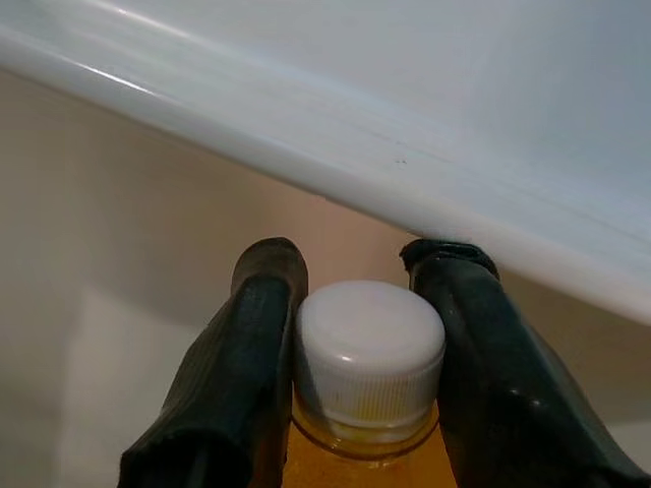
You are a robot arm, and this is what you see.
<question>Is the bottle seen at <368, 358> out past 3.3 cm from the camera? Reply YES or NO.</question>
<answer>YES</answer>
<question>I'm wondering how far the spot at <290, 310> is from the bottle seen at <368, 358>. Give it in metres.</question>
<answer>approx. 0.015 m</answer>
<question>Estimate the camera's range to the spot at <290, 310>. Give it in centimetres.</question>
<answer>approx. 6.6 cm</answer>
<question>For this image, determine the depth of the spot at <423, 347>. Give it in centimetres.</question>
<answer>approx. 6.9 cm</answer>
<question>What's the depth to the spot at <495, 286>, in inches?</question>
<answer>approx. 2.9 in</answer>
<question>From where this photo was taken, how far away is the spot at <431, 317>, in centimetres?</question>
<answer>approx. 7.2 cm</answer>
